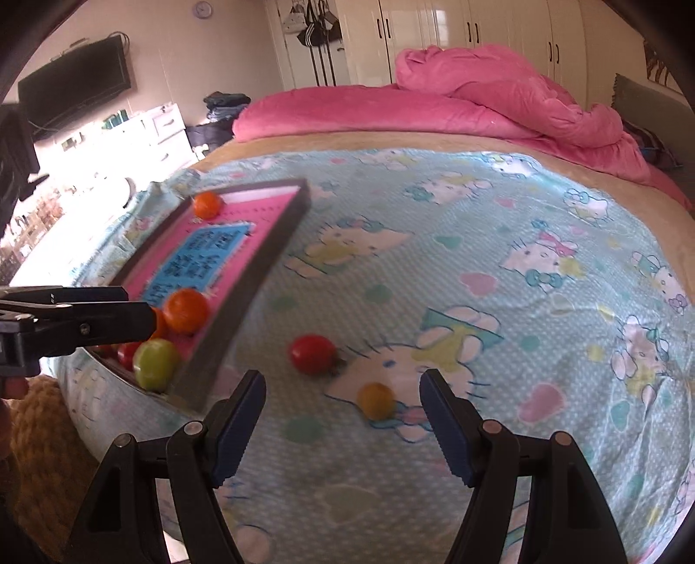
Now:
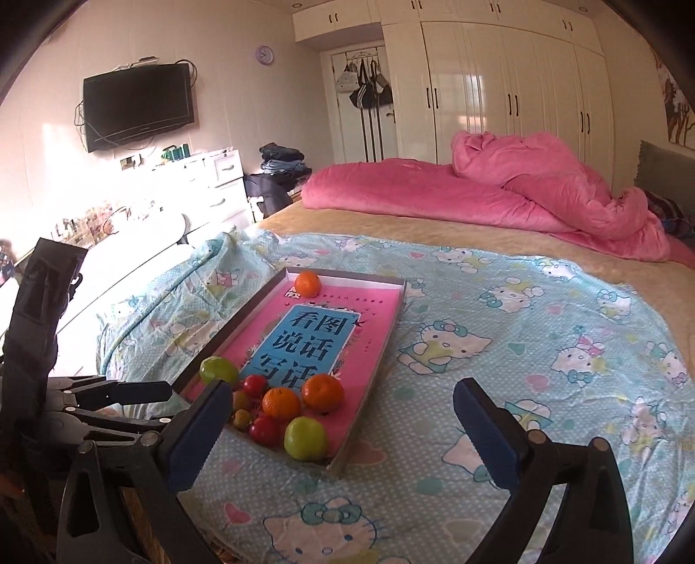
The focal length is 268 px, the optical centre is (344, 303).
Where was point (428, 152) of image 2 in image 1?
[383, 82]
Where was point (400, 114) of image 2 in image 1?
[350, 47]
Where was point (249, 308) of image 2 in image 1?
[150, 242]
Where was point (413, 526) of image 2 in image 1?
[277, 486]
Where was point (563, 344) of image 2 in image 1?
[517, 238]
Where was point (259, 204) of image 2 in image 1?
[204, 152]
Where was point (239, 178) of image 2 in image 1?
[181, 131]
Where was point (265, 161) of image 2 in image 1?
[210, 110]
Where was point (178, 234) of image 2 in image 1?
[123, 198]
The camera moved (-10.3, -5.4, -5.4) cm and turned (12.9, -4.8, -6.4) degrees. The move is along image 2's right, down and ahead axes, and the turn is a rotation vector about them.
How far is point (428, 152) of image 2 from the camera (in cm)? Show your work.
Same point in image 1: (383, 82)
Lens distortion: too large to triangulate
Depth by eye: about 224.4 cm
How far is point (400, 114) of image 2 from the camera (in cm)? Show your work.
Same point in image 1: (350, 47)
Lens distortion: too large to triangulate
Depth by eye: about 210.6 cm
